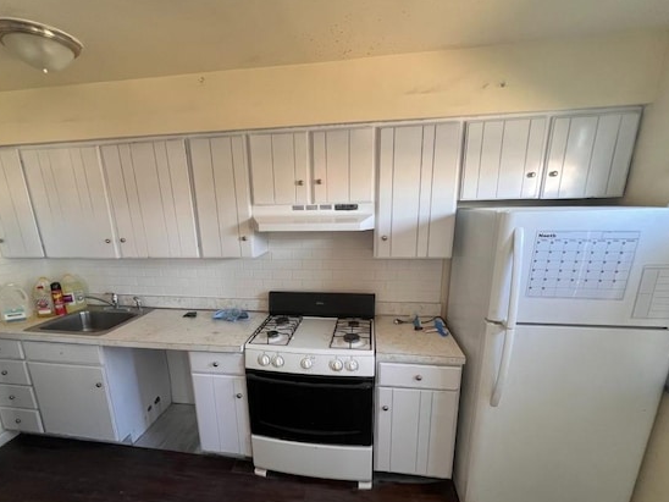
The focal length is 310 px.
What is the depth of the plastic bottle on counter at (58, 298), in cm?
243.9
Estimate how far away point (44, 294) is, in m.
2.422
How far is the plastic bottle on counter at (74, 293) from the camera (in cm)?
253.3
